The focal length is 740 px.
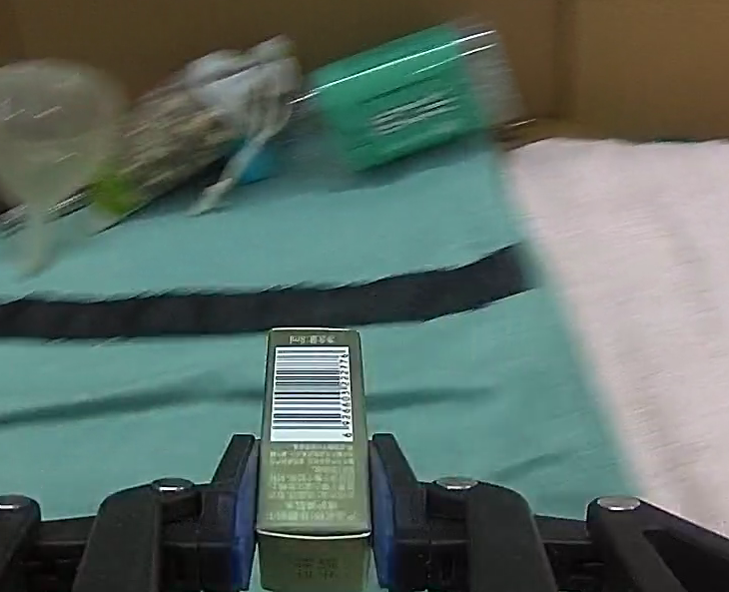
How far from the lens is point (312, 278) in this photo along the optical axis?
0.327 m

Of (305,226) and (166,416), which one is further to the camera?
(305,226)

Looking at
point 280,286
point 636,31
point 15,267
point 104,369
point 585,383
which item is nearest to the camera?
point 585,383

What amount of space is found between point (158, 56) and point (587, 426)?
12.83 inches

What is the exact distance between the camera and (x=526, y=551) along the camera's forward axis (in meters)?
0.081

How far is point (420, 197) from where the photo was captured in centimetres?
37.5

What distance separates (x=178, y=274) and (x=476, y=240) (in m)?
0.138

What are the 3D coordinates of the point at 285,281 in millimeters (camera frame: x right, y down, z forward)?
(-35, -7, 327)

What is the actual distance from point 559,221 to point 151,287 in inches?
7.48

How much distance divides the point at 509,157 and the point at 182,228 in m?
0.179

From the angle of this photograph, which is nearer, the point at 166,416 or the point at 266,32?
the point at 166,416

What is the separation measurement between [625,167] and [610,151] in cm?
2.1

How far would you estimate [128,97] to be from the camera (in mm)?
431

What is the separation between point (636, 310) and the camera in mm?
278

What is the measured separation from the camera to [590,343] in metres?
0.265

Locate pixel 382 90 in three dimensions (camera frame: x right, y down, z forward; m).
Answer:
(0.010, -0.105, 0.374)

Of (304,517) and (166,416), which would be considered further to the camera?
(166,416)

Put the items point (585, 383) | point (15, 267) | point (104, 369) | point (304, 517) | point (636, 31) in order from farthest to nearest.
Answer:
point (636, 31) > point (15, 267) > point (104, 369) > point (585, 383) > point (304, 517)

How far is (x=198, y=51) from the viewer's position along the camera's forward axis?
41.6cm

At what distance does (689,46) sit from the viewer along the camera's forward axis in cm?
40.8

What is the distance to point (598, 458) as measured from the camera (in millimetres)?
220

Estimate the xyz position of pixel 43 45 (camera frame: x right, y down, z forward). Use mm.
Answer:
(-195, -153, 409)

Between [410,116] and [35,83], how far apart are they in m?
0.194
